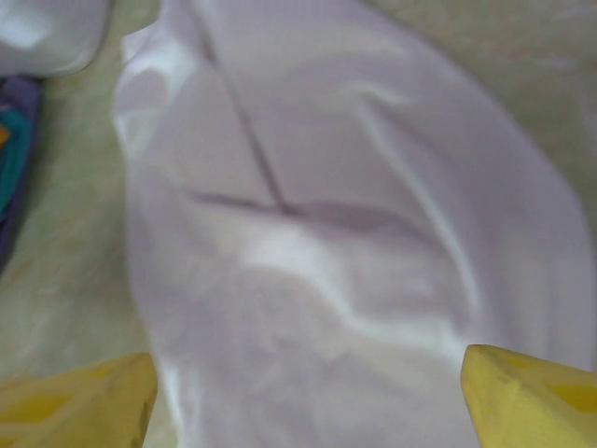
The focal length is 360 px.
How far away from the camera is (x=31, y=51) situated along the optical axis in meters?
0.334

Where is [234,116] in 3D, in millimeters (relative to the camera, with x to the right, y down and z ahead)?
(-54, -87, 292)

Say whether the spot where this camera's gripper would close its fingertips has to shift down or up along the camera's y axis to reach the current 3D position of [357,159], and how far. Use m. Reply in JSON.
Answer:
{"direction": "up", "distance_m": 0.082}

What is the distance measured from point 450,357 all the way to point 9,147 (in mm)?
400

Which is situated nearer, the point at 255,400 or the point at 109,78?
the point at 255,400

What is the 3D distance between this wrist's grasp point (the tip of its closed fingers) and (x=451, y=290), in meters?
0.151

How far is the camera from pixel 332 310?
239 millimetres

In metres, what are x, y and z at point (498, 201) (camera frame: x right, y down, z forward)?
(0.118, -0.014, 0.216)

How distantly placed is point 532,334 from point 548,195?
79mm

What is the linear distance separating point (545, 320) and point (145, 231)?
0.288m

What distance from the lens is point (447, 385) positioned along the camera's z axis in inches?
8.22

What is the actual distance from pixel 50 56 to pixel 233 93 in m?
0.196

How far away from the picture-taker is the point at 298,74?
0.913 ft

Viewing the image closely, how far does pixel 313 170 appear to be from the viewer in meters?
0.260

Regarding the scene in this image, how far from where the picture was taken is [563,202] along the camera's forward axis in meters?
0.204

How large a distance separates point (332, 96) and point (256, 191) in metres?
0.089

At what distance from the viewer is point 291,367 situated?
24.1cm

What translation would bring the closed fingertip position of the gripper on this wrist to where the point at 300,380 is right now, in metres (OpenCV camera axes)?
(-0.002, 0.066, 0.145)

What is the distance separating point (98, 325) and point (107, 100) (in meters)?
0.209

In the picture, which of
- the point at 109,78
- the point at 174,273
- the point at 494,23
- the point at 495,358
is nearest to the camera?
the point at 495,358

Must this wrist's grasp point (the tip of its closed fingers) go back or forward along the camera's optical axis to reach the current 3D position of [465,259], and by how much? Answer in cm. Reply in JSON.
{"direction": "forward", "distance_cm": 12.4}

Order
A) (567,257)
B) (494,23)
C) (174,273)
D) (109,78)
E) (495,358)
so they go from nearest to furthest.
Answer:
(495,358), (567,257), (494,23), (174,273), (109,78)

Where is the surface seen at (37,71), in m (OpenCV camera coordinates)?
(-0.265, -0.154, 0.361)

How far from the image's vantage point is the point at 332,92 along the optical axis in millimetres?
266

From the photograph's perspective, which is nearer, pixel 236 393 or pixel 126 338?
pixel 236 393

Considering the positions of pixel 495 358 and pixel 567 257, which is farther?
pixel 567 257

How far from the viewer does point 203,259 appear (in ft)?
0.915
